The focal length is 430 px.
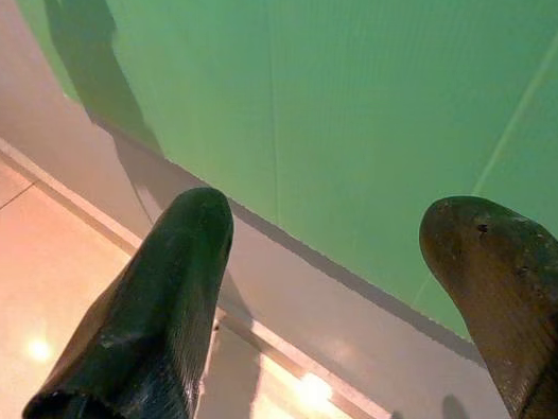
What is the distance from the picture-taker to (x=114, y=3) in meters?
0.28

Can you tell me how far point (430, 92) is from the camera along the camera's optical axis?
174 millimetres

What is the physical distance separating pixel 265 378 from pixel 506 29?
734mm

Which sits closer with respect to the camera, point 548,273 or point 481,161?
point 548,273

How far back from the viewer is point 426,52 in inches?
6.44

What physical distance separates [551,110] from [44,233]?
1006 millimetres

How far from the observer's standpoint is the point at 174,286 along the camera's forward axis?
66 mm

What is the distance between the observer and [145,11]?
26.2 centimetres

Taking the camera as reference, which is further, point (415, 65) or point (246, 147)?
point (246, 147)

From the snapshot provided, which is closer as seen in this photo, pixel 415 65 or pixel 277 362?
pixel 415 65

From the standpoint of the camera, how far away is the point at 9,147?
0.98 metres

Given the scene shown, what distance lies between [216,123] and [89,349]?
25.1cm

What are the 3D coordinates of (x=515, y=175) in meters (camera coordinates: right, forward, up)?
(0.098, 0.174, 0.014)

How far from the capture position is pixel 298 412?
737 mm

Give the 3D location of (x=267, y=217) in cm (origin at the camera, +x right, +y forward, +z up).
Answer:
(-1.1, 34.3, -0.6)

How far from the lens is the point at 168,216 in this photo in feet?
0.28

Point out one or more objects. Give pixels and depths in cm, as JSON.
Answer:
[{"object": "tiled floor", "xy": [24, 304], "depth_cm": 86.5}]

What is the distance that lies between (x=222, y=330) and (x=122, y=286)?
787 mm
